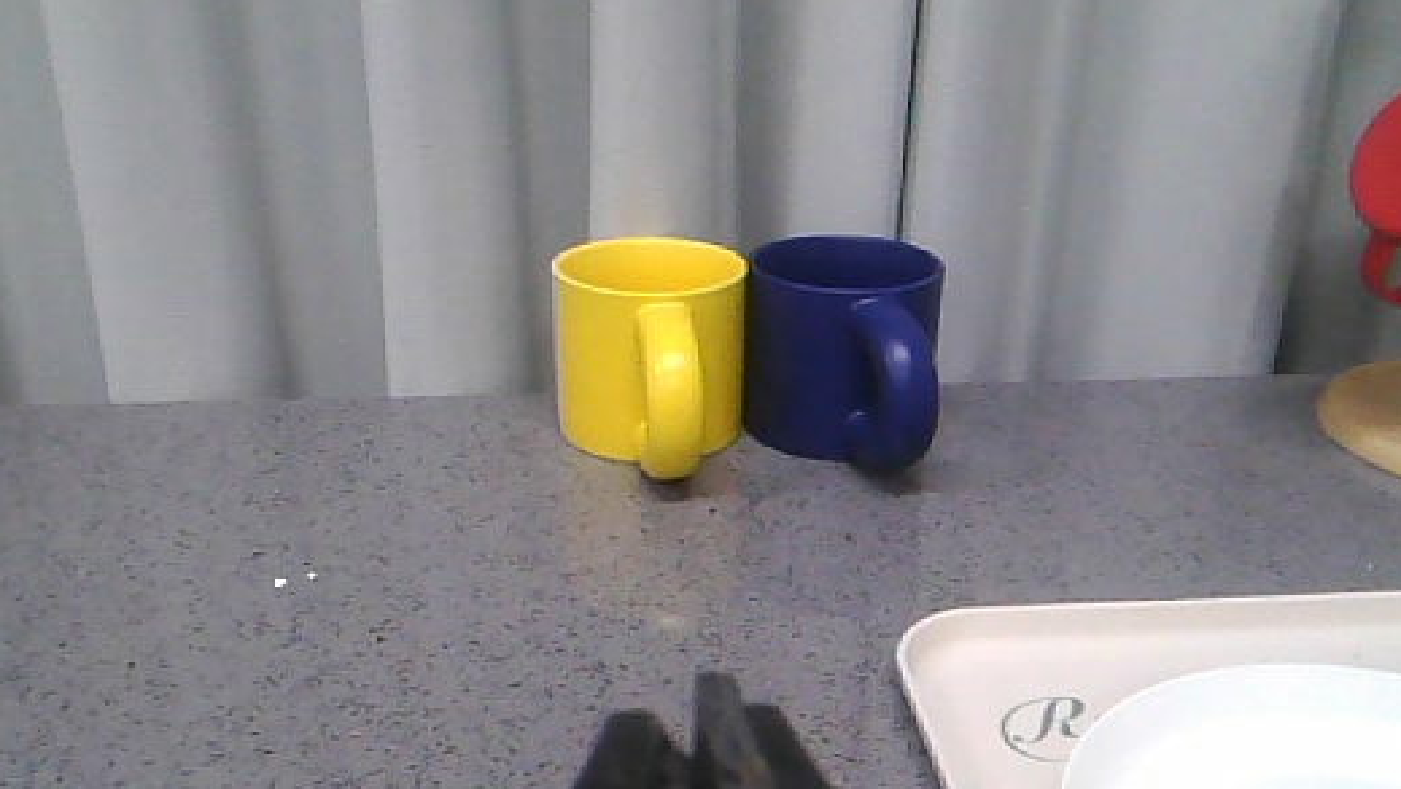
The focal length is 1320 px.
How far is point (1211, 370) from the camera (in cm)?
69.4
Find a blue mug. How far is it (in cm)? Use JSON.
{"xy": [841, 305], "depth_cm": 56.8}
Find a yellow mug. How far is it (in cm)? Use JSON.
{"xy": [645, 305], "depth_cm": 56.5}
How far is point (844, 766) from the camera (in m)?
0.405
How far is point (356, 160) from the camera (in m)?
0.642
